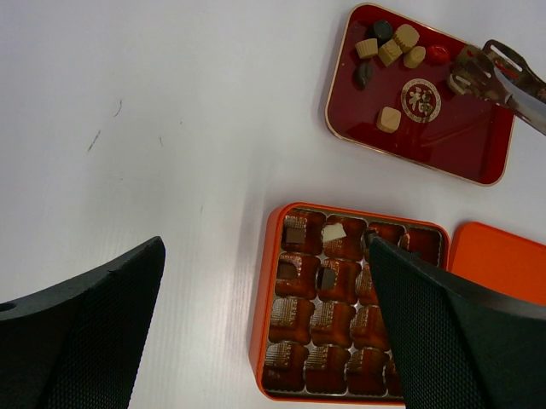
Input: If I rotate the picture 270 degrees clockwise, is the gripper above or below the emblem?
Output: Below
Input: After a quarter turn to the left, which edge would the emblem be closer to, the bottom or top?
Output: Top
